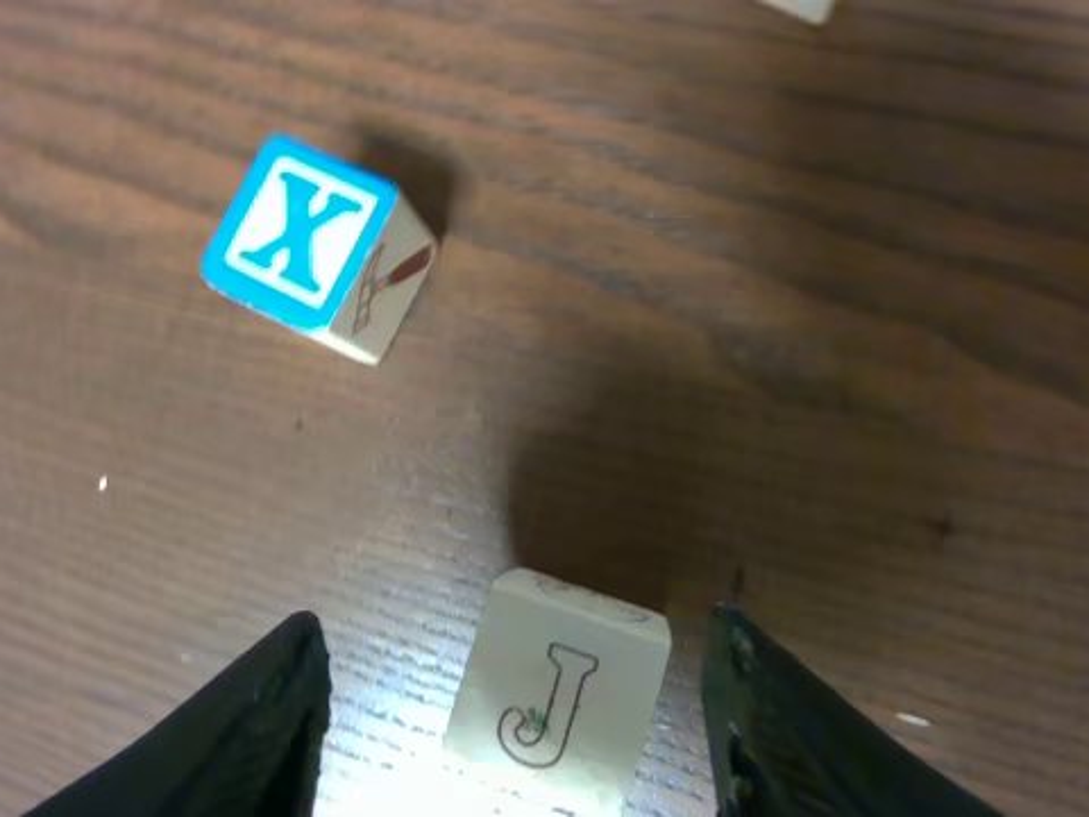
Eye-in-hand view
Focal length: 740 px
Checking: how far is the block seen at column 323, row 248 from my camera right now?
Approximately 0.13 metres.
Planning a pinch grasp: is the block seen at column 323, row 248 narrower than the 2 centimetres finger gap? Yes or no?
No.
